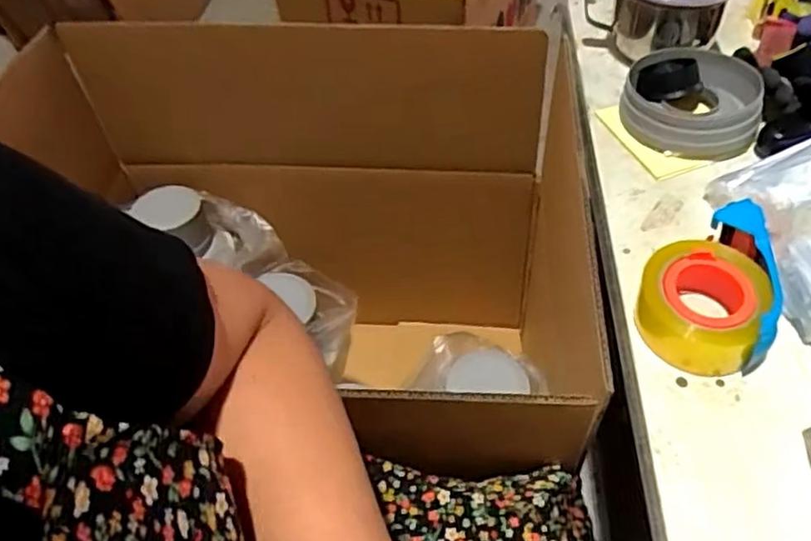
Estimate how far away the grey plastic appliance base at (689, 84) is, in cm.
77.0
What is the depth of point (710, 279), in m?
0.552
